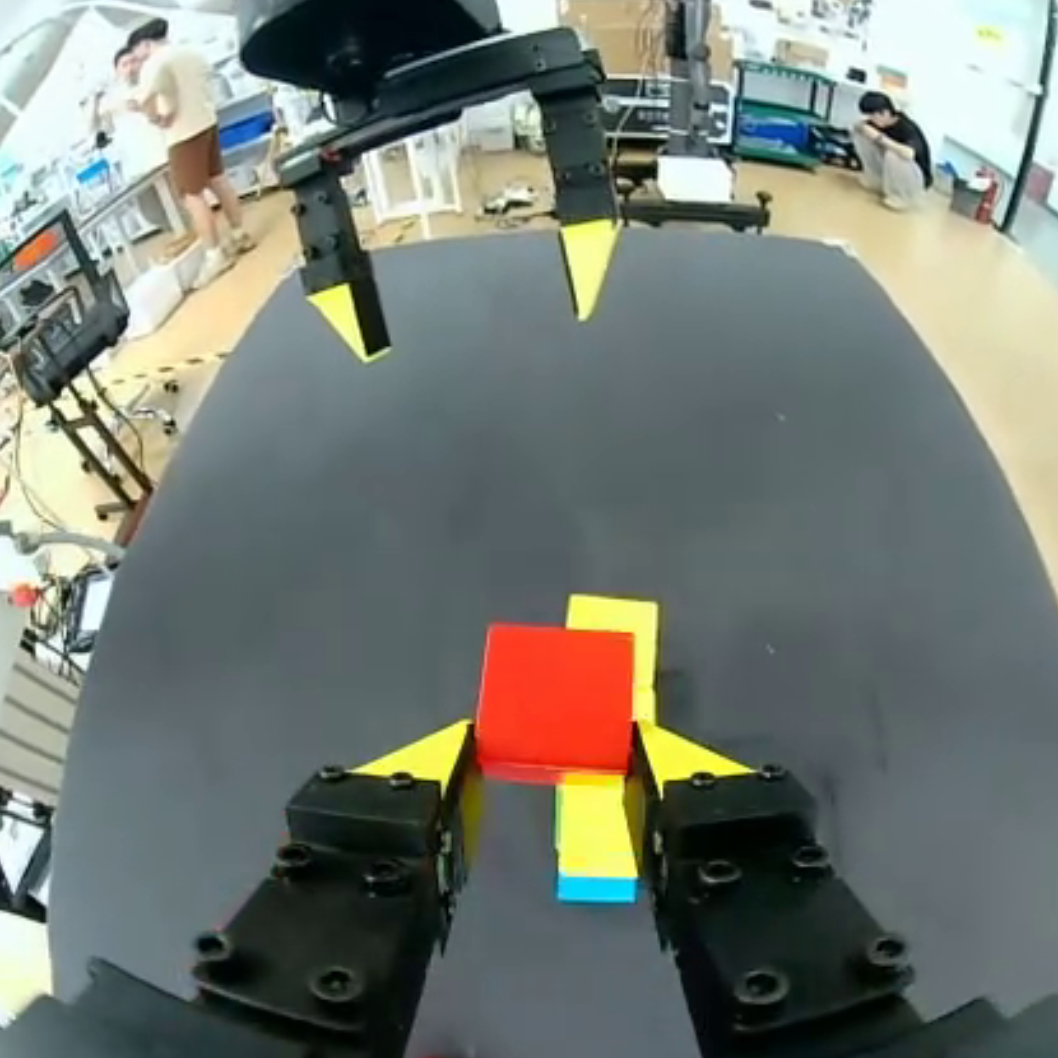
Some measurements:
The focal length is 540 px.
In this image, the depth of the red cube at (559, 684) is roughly 0.10 m.
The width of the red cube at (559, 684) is 0.03 m.
